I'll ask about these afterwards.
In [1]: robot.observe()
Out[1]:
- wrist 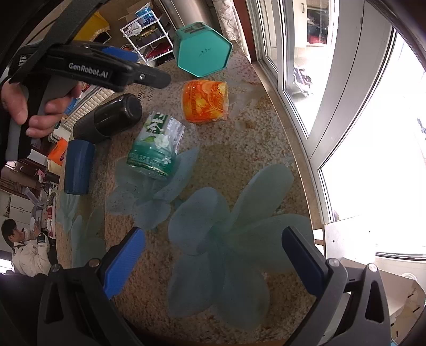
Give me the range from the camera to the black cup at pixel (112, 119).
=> Depth: 0.25 m.
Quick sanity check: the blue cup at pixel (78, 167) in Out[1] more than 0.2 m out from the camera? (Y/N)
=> Y.
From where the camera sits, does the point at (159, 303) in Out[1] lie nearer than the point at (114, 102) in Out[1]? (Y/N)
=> Y.
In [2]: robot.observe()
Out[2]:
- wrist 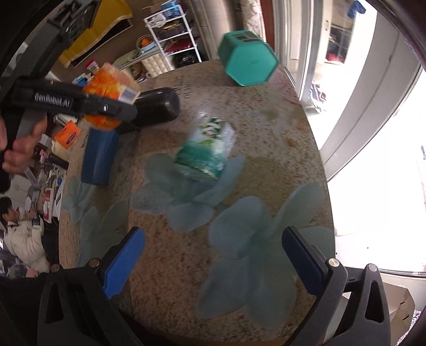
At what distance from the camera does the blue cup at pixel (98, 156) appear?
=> 0.26 m or so.
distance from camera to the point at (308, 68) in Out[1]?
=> Roughly 1.03 m.
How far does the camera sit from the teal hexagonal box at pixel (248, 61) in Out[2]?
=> Estimated at 0.23 m.
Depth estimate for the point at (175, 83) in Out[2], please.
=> The depth is 0.34 m.
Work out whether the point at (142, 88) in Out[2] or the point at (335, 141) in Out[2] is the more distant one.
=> My answer is the point at (335, 141) in Out[2].
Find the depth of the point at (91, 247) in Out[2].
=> The depth is 0.26 m.
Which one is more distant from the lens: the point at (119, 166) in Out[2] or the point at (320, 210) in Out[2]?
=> The farther one is the point at (119, 166) in Out[2].
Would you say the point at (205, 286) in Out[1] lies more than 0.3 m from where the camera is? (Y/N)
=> N.
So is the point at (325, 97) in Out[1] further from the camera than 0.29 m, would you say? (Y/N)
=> Y.
